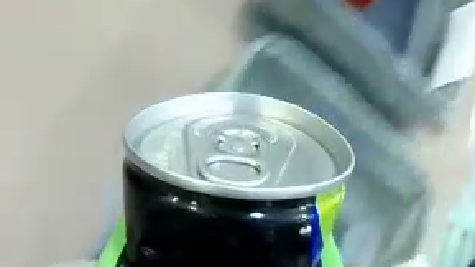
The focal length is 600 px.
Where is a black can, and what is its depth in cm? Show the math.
Position in the image: (225, 172)
Edges: (125, 261), (318, 261)
Size in the image = 318 - 125 = 193 px
Physical size ≈ 4.3 cm
Distance from the camera = focal length · physical size / size in the image = 600 · 4.3 / 193 = 13.4 cm
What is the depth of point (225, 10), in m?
0.602
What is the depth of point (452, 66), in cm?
58.4
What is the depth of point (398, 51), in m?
0.660
